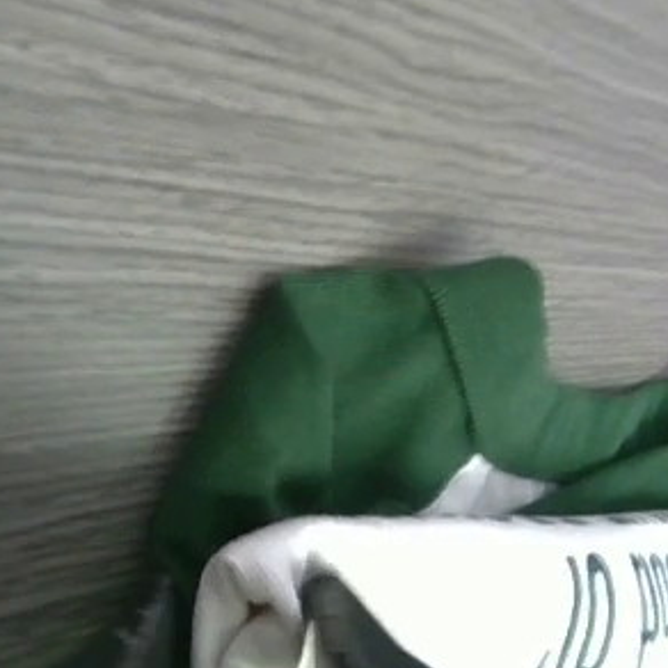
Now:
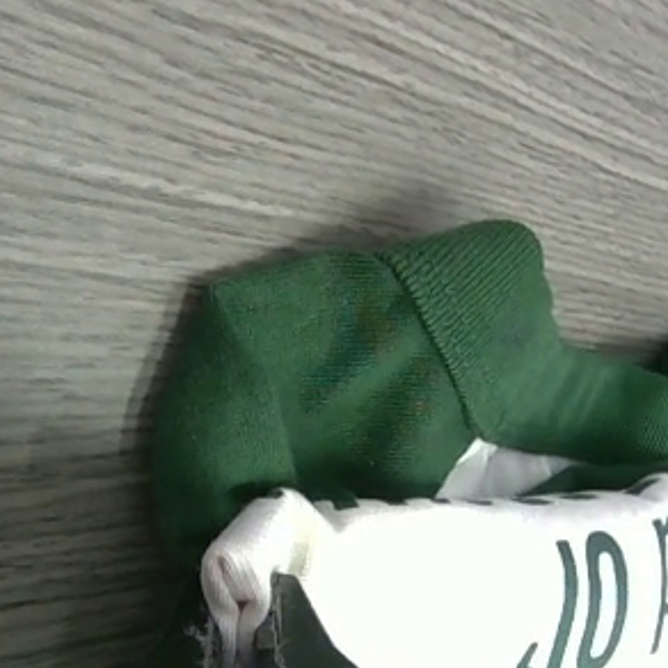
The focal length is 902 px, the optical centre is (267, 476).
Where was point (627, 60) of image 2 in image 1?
[361, 173]
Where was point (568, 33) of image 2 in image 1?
[266, 162]
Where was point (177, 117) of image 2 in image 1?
out of view
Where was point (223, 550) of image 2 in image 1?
moved
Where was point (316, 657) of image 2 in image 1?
on the gripper
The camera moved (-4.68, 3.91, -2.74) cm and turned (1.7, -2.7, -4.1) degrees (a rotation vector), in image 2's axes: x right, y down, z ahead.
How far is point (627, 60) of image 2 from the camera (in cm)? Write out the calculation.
Match in image 1: (361, 173)
Lens distortion: small
Without the rotation = (361, 173) rotated by (-1.7, 2.7, 4.1) degrees = (424, 210)
Parallax in x = 424 - 627 = -203 px
Pixels from centre = 424 - 267 = 157 px
Depth = (focal length · move right - pixels from centre · move ahead) / parallax = (902 · (-4.68) - 157 · (-2.74)) / (-203) = (-4221.36 - (-430.18)) / (-203) = -3791.18 / (-203) = 18.7 cm
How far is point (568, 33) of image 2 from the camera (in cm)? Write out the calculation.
Match in image 1: (266, 162)
Lens distortion: small
Without the rotation = (266, 162) rotated by (-1.7, 2.7, 4.1) degrees = (330, 193)
Parallax in x = 330 - 568 = -238 px
Pixels from centre = 330 - 267 = 63 px
Depth = (focal length · move right - pixels from centre · move ahead) / parallax = (902 · (-4.68) - 63 · (-2.74)) / (-238) = (-4221.36 - (-172.62)) / (-238) = -4048.74 / (-238) = 17.0 cm
